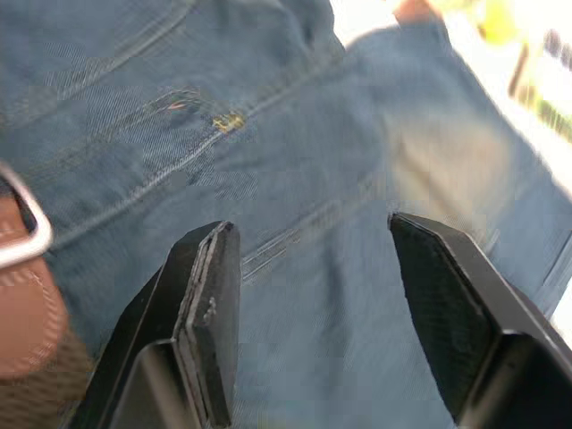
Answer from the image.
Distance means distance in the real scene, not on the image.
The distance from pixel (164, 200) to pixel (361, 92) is 18.2cm.
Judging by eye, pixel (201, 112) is 21.3cm from the camera.
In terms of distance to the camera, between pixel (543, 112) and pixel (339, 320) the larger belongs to pixel (543, 112).
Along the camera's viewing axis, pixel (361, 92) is 28.0cm out.
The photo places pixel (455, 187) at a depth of 30.1cm.
